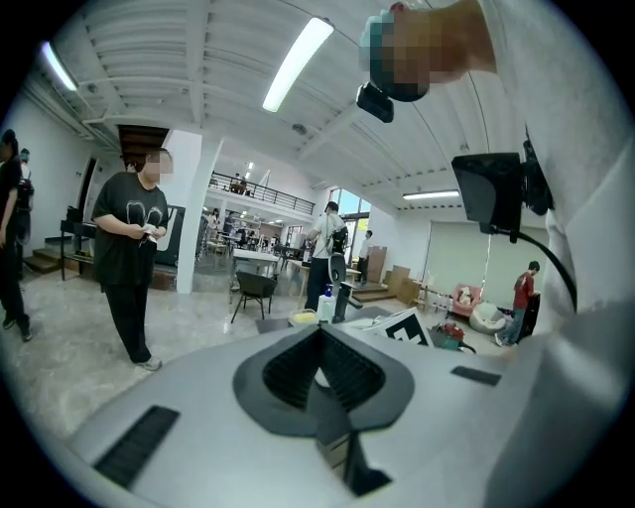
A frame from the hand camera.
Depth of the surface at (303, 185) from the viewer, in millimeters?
The surface at (303, 185) sits about 4203 millimeters away.
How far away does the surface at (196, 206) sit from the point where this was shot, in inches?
68.8 inches from the camera.
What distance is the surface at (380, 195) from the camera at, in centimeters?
Approximately 344.5 centimeters.
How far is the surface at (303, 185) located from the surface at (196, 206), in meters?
Approximately 3.092 meters.
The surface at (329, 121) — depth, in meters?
Looks like 1.552 meters.
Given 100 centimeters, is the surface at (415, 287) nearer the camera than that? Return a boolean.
false
